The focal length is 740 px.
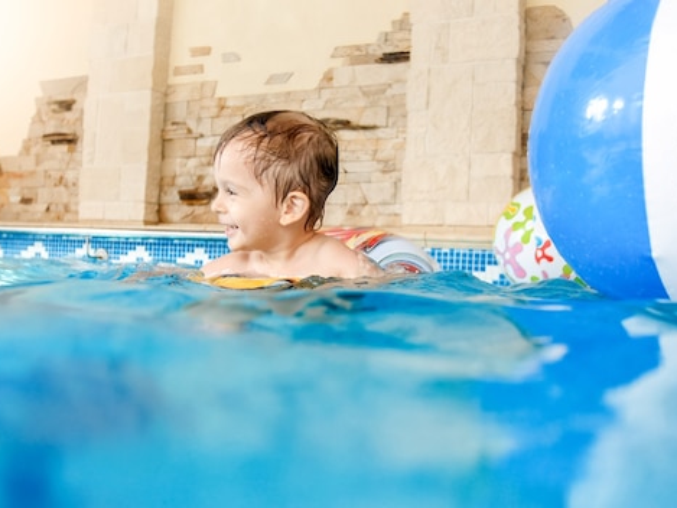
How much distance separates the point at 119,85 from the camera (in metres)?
6.93

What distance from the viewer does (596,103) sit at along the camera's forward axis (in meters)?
1.37

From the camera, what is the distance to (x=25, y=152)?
7594mm

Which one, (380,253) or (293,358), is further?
(380,253)

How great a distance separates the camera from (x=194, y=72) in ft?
22.5

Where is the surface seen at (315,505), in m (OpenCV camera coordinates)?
(-0.02, 0.25, 0.74)

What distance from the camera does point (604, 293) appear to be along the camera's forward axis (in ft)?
5.00

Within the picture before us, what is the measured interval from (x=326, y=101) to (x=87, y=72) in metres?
2.67

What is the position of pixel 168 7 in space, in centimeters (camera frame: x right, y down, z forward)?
(-158, -228, 691)

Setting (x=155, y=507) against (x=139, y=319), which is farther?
(x=139, y=319)

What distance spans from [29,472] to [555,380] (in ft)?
1.87

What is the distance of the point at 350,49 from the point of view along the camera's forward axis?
20.2 ft

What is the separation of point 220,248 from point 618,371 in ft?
14.9

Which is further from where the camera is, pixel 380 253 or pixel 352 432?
pixel 380 253

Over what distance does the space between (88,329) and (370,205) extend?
17.2 feet

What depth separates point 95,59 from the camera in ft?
23.2

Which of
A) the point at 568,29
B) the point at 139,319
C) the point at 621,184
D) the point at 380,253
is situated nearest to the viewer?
the point at 139,319

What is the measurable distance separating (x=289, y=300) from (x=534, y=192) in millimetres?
748

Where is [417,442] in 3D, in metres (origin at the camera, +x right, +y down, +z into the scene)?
(0.08, 0.18, 0.72)

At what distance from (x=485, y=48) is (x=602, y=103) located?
421 cm

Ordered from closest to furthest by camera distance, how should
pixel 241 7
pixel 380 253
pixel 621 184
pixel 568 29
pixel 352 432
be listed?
pixel 352 432 < pixel 621 184 < pixel 380 253 < pixel 568 29 < pixel 241 7

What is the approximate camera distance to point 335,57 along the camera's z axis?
622 centimetres

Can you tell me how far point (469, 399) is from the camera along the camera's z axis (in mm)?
738
